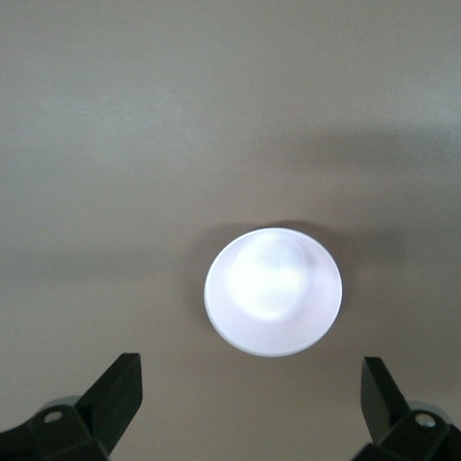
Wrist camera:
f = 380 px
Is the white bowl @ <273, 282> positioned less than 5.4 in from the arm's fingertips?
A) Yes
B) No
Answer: B) No
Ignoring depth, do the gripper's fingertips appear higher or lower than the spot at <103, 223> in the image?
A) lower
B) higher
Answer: A) lower
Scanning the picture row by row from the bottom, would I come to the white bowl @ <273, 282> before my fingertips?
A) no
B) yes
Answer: A) no
